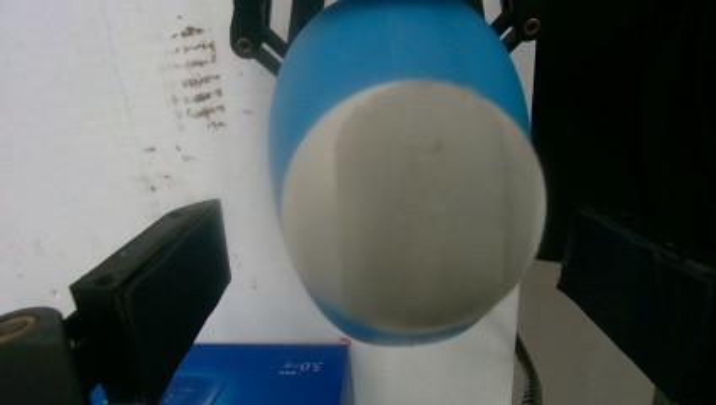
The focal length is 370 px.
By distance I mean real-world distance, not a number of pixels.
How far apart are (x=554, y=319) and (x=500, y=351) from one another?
33.52 inches

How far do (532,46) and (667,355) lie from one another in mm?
231

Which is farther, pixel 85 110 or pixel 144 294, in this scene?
pixel 85 110

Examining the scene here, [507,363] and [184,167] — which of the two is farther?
[507,363]

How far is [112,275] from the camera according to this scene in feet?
0.204

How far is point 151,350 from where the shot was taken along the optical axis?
0.065 m

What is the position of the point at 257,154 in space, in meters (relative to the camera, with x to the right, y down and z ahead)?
(-0.075, -0.036, 0.277)

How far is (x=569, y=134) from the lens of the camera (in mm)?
361

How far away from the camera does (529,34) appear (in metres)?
0.106

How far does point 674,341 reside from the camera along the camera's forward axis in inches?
2.53

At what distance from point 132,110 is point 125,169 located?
48 millimetres

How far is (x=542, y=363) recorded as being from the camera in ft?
3.460

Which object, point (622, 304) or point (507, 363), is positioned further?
point (507, 363)

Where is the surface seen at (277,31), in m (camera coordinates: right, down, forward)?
(-0.055, -0.119, 0.253)

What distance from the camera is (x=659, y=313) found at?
0.219 ft

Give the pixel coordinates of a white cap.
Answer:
(412, 203)

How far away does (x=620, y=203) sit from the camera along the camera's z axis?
36.4 cm

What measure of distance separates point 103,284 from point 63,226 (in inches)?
12.65
